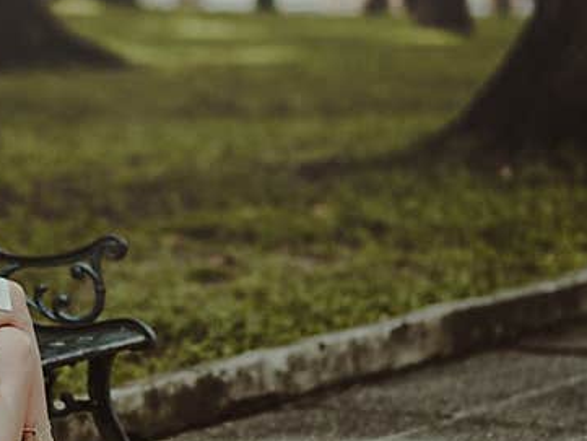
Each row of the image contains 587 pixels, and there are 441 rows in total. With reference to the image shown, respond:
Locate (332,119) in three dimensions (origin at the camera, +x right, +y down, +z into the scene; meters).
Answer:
(0.32, -0.83, 19.47)

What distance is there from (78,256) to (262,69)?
61.8 feet

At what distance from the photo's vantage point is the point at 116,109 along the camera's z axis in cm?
2069

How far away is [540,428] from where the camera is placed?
8.26 meters

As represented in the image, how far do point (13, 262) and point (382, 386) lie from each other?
2.17 metres

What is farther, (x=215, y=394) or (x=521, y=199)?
(x=521, y=199)

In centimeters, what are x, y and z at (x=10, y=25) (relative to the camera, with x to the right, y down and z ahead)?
(-313, -217, 2588)

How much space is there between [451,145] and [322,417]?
7017mm

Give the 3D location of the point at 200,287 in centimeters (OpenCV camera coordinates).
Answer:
(-43, 31, 1098)

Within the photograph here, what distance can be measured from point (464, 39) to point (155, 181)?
675 inches

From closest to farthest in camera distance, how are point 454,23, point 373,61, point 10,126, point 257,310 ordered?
point 257,310
point 10,126
point 373,61
point 454,23

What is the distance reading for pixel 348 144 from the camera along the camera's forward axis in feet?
56.5

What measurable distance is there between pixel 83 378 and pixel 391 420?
1.19 m

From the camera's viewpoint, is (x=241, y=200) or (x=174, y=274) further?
(x=241, y=200)

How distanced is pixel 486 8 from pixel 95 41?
1587 cm

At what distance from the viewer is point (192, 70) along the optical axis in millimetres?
25777

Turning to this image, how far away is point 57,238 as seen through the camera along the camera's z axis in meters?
12.5

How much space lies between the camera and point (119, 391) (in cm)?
813

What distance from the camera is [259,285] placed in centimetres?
1095

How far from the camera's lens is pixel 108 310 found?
10.4 m

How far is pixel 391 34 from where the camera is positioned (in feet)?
109

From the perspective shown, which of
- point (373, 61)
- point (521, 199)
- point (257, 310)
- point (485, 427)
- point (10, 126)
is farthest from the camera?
point (373, 61)

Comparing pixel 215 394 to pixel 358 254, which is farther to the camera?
pixel 358 254
